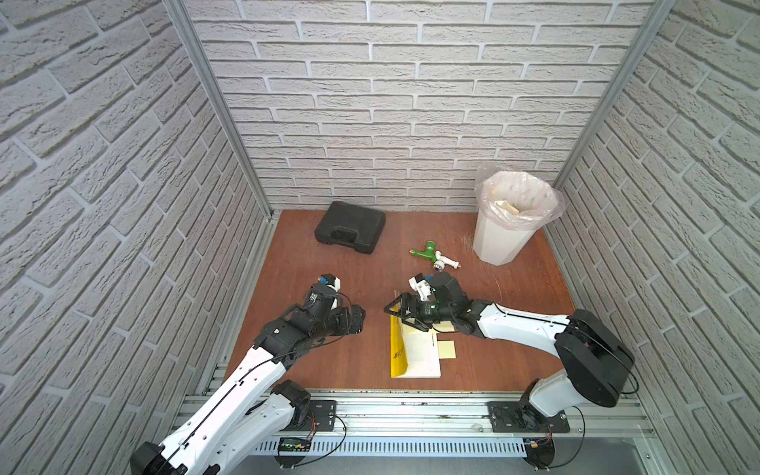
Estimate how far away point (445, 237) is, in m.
1.153
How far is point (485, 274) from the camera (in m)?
1.044
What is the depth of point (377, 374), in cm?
82.7
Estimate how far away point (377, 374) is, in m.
0.829
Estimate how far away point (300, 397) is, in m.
0.658
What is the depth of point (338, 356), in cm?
85.6
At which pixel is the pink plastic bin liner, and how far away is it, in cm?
(534, 210), 84.0 cm
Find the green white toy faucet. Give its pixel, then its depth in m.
(439, 261), 1.042 m
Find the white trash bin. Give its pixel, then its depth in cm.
(510, 209), 83.2 cm
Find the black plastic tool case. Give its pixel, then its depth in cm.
(354, 226), 109.5 cm
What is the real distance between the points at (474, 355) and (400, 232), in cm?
53.0
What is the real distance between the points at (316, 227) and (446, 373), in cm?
67.9
